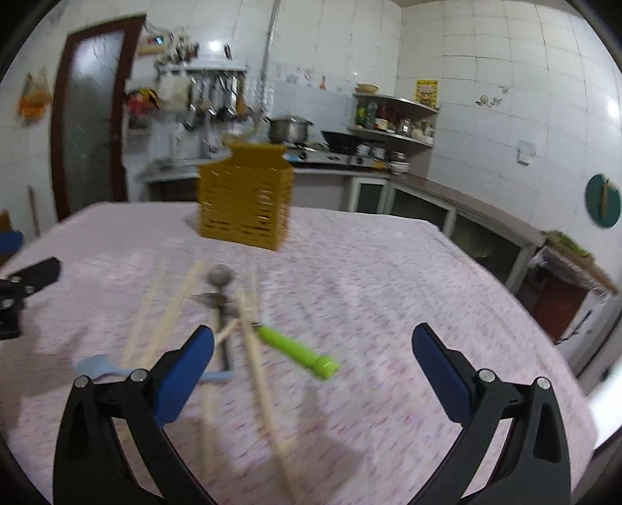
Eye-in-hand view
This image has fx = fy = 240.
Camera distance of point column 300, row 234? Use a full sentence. Point column 300, row 234 has a depth from the camera of 45.2 centimetres.
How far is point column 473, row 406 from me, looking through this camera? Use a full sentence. The camera sees point column 473, row 406 at a depth of 5.1 centimetres.
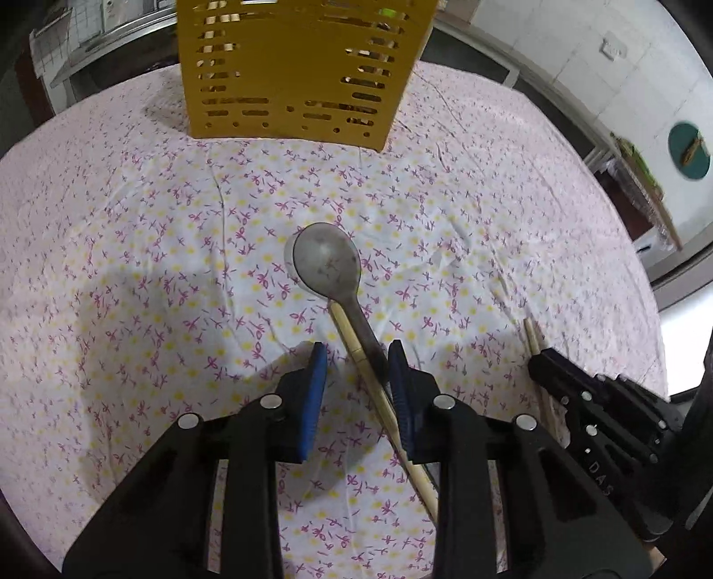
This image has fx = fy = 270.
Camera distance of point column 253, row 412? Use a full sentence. Point column 253, row 412 has a depth from the camera of 6.7 centimetres.
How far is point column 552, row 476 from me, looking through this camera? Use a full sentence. The camera sees point column 552, row 476 at a depth of 4.3 centimetres.
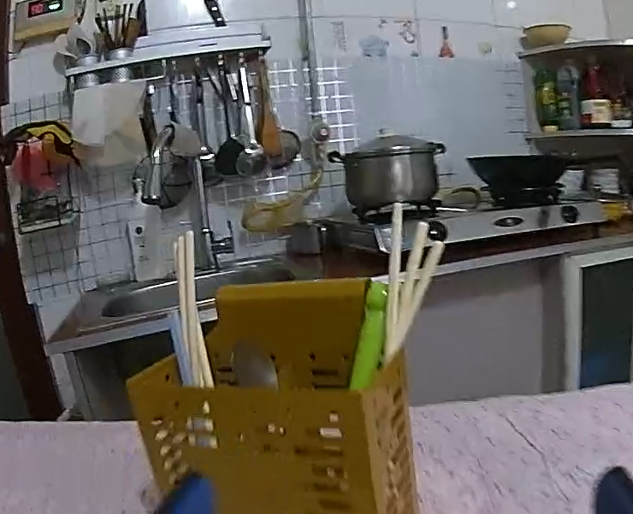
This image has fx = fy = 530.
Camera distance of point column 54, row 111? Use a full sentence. Point column 54, row 111 has a depth from the camera of 137.3 centimetres.
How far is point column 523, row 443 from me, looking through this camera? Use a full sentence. The camera sees point column 523, row 443 at a depth of 37.5 centimetres.
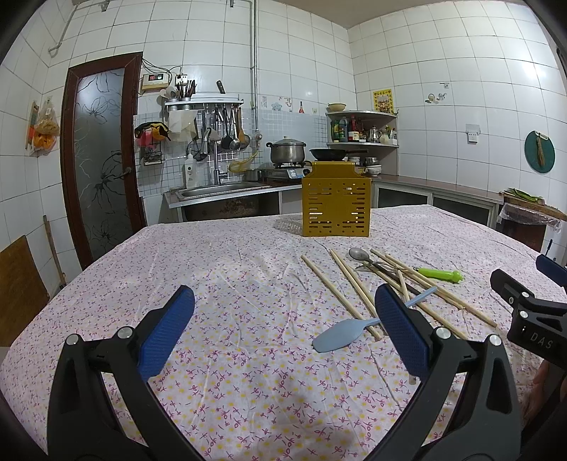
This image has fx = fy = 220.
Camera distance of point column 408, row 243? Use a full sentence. Point column 408, row 243 has a depth from the camera of 40.6 centimetres.
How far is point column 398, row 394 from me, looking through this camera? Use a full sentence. The camera sees point column 398, row 394 at a depth of 11.9 centimetres.
